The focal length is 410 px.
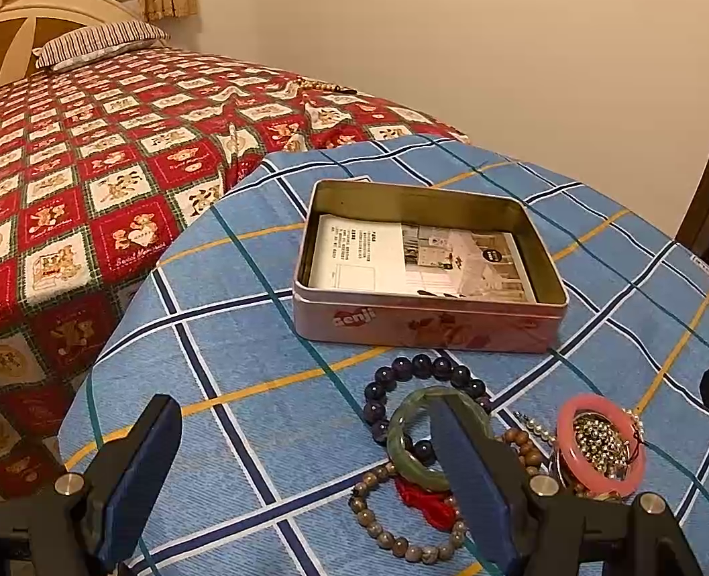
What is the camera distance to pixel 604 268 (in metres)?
0.369

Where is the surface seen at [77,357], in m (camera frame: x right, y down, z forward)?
(-0.300, 0.076, 0.373)

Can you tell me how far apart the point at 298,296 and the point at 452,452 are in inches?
7.08

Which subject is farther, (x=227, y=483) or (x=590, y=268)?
(x=590, y=268)

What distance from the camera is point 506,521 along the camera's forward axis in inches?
2.60

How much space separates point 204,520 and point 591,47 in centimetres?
145.2

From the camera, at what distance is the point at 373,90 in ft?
5.677

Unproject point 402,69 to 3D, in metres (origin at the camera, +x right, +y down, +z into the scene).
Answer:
(0.223, -0.920, 1.568)

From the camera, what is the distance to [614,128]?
41.86 inches

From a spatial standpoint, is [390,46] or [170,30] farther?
[170,30]

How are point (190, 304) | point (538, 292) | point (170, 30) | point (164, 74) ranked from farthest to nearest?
1. point (170, 30)
2. point (164, 74)
3. point (538, 292)
4. point (190, 304)

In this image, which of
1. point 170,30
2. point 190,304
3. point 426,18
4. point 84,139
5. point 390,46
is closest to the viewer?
point 190,304

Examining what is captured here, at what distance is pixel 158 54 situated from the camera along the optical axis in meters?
1.286

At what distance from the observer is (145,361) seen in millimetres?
244

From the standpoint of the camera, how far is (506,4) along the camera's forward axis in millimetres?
1099

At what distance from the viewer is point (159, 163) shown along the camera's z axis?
1.557 ft

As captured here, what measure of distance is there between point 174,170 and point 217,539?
0.432 meters

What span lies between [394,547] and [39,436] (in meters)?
0.471

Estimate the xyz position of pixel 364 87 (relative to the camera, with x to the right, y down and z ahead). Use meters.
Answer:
(0.067, -0.929, 1.761)

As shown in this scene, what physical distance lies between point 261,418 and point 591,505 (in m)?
0.194

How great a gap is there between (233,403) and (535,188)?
16.66 inches

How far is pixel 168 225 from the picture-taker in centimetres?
40.1

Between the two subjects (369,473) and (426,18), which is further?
(426,18)
